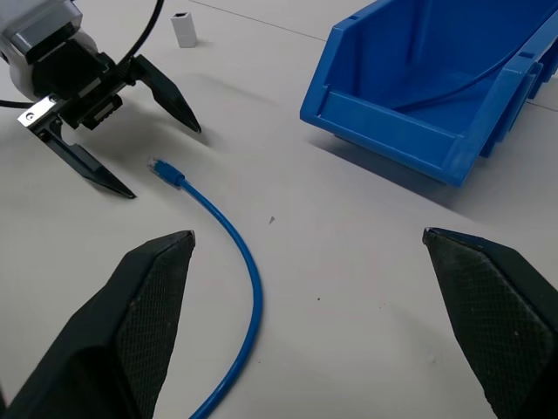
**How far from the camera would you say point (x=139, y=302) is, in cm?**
6.5 cm.

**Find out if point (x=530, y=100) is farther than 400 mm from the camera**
No.

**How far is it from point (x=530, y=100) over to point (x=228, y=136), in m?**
0.241 m.

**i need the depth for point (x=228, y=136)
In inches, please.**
11.4 in.

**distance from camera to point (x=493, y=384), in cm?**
7.0 cm.

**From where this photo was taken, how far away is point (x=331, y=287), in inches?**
7.5 in.

